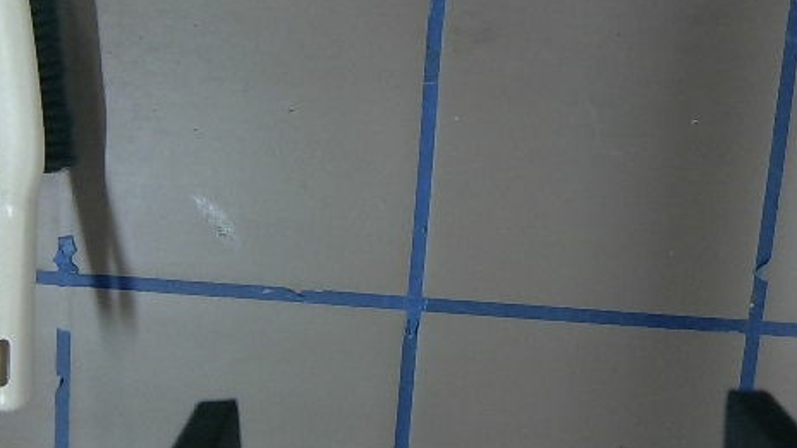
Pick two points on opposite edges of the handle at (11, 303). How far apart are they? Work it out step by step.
True span ≈ 12.2 cm
Opposite edges: (8, 409), (15, 205)
Span in the image = √((15 − 8)² + (409 − 205)²) = 204 px
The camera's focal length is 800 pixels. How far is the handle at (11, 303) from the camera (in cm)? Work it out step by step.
Distance = focal length × true span / span in the image = 800 × 12.2 / 204 = 47.8 cm
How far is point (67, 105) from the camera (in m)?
0.542
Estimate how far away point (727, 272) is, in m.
0.550
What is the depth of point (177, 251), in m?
0.554
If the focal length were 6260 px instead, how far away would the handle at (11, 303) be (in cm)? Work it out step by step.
Distance = focal length × true span / span in the image = 6260 × 12.2 / 204 = 374.4 cm
